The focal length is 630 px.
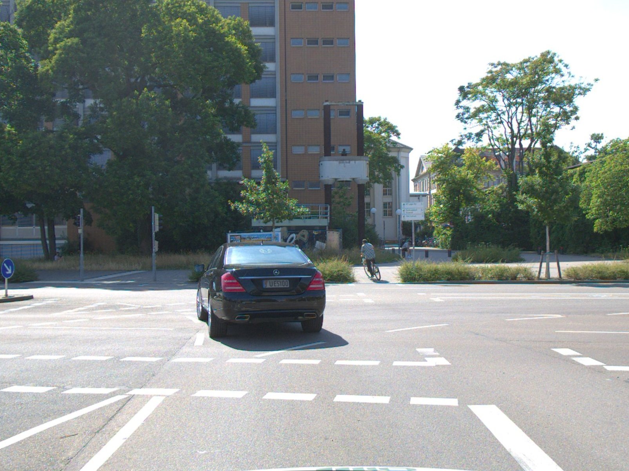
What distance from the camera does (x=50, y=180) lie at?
121 feet

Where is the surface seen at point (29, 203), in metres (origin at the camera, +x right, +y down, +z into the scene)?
(-20.47, -2.16, 46.24)

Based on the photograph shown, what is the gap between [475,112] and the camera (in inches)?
2246

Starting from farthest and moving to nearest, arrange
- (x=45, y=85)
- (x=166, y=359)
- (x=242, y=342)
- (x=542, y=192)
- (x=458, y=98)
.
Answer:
(x=458, y=98), (x=45, y=85), (x=542, y=192), (x=242, y=342), (x=166, y=359)

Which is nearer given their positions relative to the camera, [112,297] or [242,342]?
[242,342]

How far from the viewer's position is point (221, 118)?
47412 mm

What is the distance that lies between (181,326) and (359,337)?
4.10 metres

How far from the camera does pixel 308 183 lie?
67.3 m

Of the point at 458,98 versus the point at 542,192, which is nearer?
the point at 542,192

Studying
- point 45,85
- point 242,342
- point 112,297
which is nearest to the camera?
point 242,342

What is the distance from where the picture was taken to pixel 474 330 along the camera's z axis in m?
10.5

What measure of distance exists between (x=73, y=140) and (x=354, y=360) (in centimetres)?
3364

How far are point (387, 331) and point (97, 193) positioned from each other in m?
31.5

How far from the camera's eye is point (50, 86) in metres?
37.2

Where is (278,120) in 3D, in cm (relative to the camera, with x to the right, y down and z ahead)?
(-377, -1161, 6712)

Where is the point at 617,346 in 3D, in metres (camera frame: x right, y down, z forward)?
(4.12, 1.44, 8.52)

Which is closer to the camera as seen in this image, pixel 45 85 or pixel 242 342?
pixel 242 342

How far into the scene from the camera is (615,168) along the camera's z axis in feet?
108

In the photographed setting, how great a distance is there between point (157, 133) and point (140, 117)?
71.5 inches

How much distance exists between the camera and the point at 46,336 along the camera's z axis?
11.0 m

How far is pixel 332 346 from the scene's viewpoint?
9.25m

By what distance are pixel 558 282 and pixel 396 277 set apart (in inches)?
275

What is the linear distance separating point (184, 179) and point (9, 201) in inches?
520
